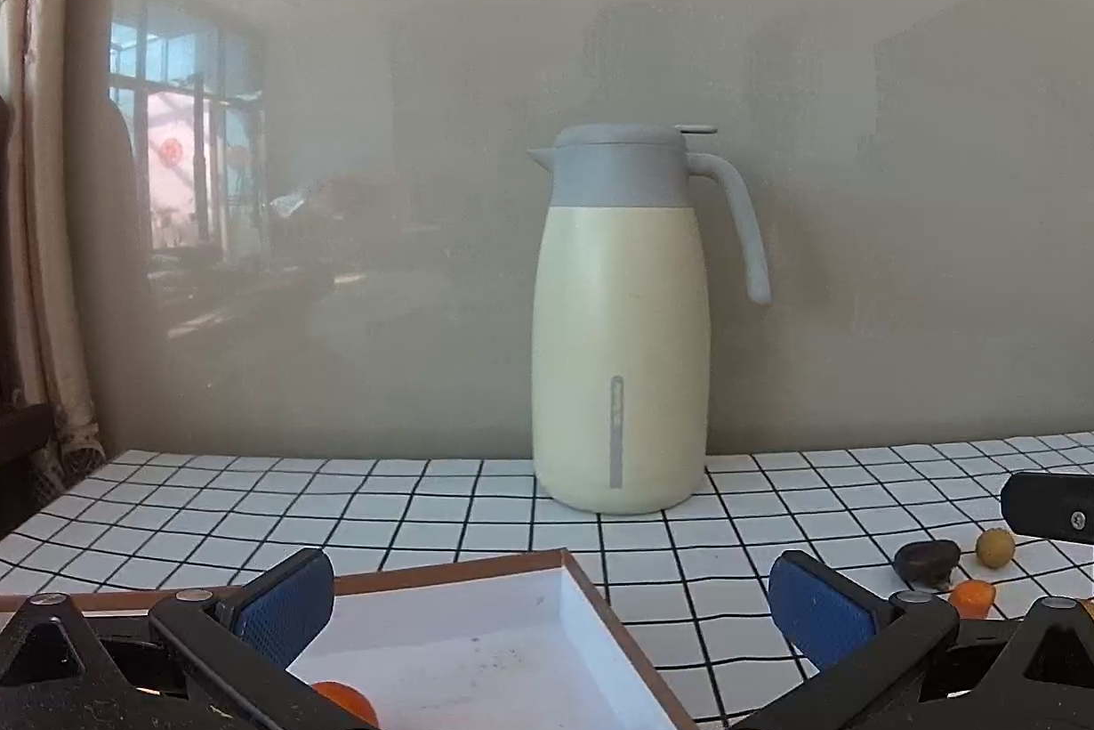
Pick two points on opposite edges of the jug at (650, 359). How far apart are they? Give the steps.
Actual size: about 26.7 cm
Edges: (648, 125), (652, 510)
Apparent size = sqrt((652 - 648)^2 + (510 - 125)^2) = 385 px
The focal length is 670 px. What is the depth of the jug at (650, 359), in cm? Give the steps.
Distance from the camera = focal length * actual size / apparent size = 670 * 26.7 / 385 = 46.5 cm
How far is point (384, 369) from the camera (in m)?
0.593
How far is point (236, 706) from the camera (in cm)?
6.8
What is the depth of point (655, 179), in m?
0.423
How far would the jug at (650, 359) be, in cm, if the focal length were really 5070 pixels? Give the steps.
Distance from the camera = focal length * actual size / apparent size = 5070 * 26.7 / 385 = 351.6 cm
